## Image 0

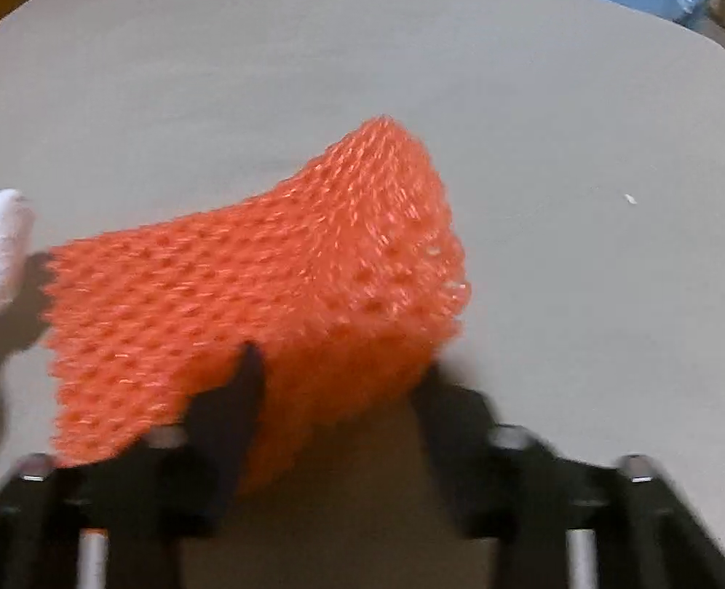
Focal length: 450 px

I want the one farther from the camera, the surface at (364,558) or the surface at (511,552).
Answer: surface at (364,558)
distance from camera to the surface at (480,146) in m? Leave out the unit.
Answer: 0.179
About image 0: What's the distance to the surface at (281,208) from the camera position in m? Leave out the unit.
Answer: 0.147
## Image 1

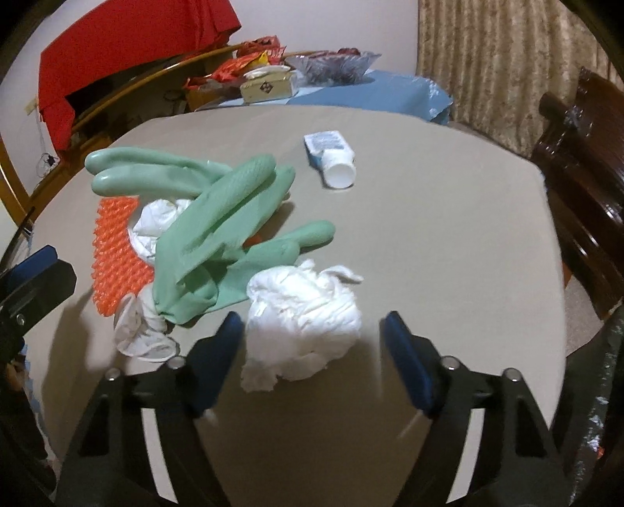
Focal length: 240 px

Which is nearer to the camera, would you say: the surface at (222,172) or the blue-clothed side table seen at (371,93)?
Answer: surface at (222,172)
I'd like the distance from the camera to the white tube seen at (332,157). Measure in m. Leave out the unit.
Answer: 0.195
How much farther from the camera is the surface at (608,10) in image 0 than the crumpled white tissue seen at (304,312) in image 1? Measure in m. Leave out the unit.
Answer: 0.142
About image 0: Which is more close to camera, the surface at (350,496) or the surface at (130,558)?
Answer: surface at (130,558)
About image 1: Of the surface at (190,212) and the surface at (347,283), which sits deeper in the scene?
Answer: surface at (347,283)
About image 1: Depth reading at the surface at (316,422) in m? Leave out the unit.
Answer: 0.096
